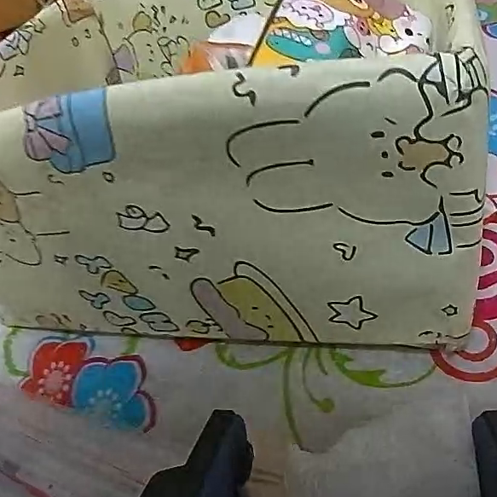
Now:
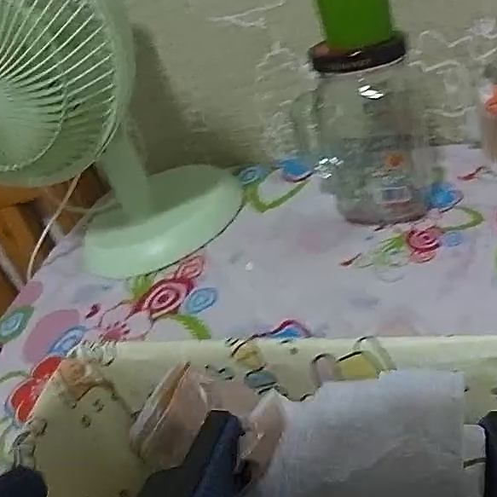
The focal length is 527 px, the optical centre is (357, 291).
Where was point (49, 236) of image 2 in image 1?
hidden
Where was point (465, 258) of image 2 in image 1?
hidden
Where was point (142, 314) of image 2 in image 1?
hidden
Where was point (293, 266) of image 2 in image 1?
hidden
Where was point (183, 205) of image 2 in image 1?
out of view
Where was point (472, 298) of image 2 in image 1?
hidden
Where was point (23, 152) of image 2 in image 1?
out of view
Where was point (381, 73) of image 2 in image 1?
out of view
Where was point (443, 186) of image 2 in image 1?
out of view
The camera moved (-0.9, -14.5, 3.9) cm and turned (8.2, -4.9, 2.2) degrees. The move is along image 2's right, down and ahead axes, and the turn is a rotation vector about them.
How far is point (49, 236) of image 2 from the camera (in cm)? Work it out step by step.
Match in image 1: hidden, so can't triangulate
Depth by eye ≈ 67.0 cm
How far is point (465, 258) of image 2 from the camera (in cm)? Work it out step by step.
Match in image 1: hidden, so can't triangulate
Depth by eye ≈ 36.0 cm
